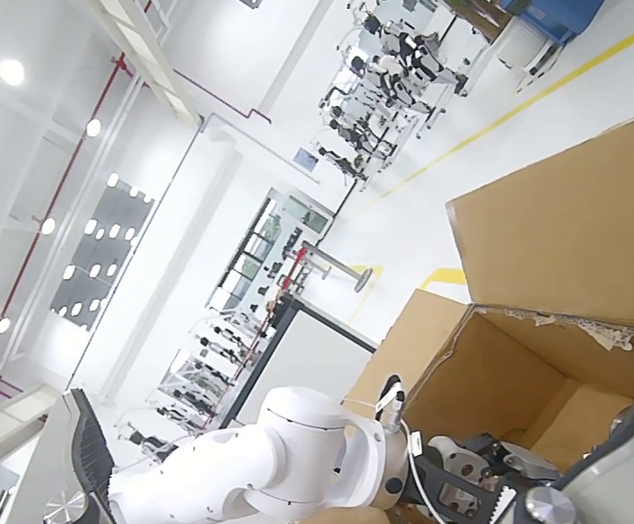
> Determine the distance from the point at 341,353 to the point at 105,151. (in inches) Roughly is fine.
Approximately 202 in.
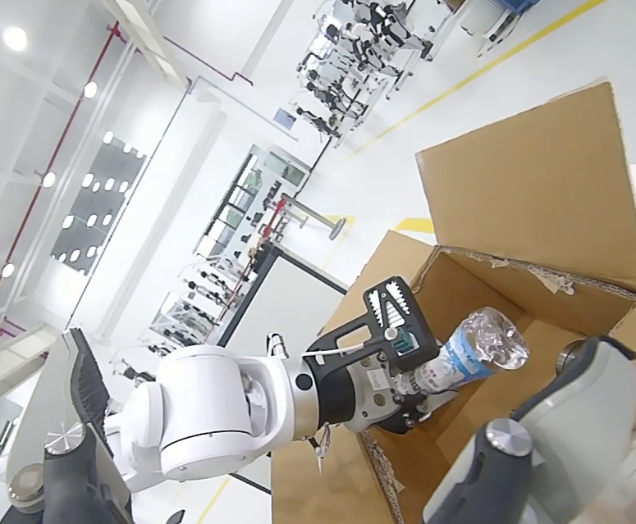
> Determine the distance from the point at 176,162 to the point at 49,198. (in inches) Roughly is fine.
Approximately 68 in.
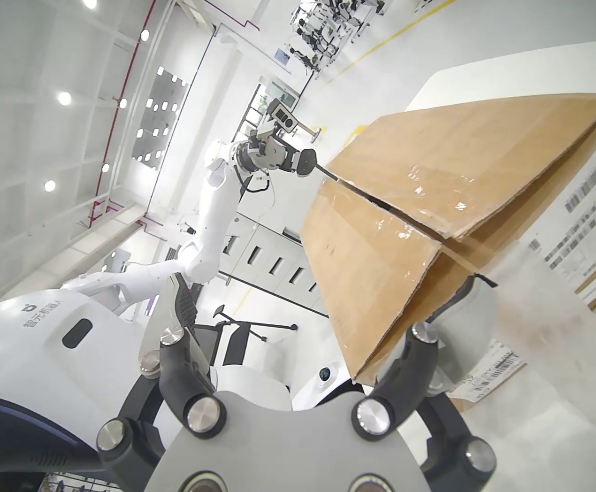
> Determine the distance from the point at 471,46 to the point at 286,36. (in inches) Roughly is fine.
Approximately 162 in.
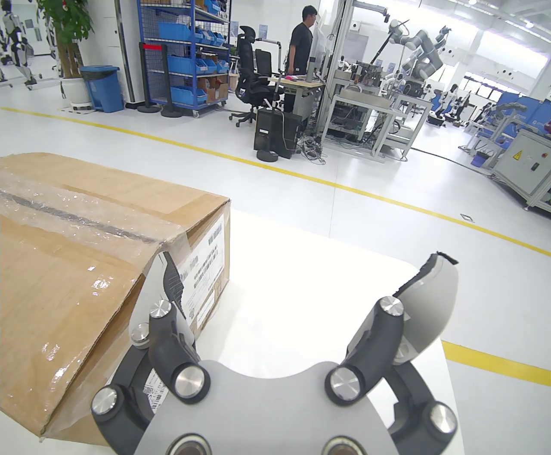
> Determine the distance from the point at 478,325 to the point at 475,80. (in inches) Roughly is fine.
Approximately 233 in.
